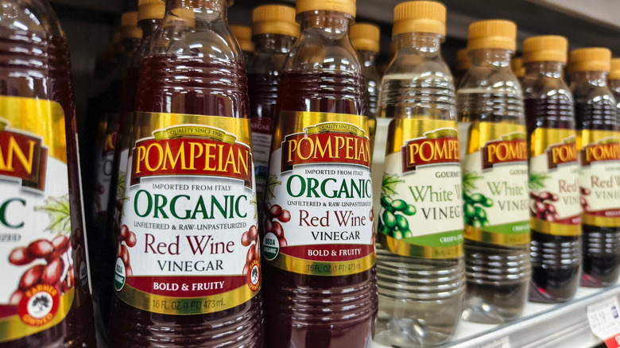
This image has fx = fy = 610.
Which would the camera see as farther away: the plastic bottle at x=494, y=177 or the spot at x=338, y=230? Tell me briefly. The farther one is the plastic bottle at x=494, y=177.
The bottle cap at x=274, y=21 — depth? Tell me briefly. That's 16.5 inches.
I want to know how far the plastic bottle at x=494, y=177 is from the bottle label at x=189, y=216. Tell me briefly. They're about 9.9 inches apart.
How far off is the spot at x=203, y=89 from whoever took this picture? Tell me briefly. It's 12.7 inches away.
